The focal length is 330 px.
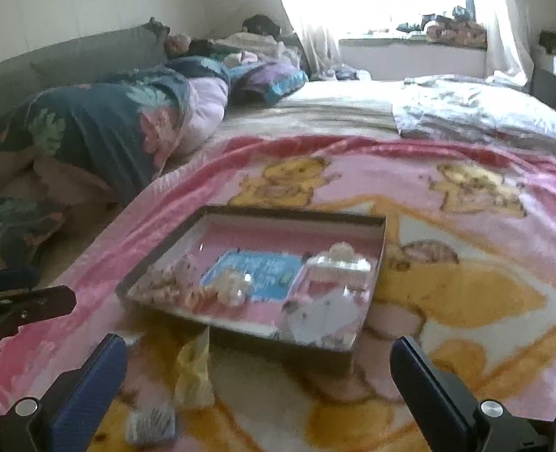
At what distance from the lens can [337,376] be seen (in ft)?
0.912

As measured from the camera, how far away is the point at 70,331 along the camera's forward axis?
36.7cm

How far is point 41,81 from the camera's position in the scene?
1.099m

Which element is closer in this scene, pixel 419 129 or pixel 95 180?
pixel 95 180

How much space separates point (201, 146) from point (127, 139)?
1.272ft

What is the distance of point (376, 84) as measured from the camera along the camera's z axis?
4.900 ft

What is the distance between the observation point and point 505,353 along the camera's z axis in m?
0.251

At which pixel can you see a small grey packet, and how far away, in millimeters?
[153,426], 227 millimeters

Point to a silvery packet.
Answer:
[323,320]

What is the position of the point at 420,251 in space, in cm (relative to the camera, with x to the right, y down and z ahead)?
(19.3, 3.2, 40.9)

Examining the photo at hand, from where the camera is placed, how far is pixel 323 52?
245.4 cm

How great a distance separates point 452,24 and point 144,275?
292.2cm

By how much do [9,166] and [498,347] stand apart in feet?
2.959

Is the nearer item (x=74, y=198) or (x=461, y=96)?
(x=74, y=198)

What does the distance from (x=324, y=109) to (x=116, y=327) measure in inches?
40.60

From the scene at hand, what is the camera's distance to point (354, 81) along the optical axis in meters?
1.602

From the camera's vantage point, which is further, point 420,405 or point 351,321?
point 351,321

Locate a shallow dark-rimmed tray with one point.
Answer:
(380, 245)

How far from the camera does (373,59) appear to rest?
245.5 cm

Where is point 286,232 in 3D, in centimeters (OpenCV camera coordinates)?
(1.3, 0.9, 49.2)
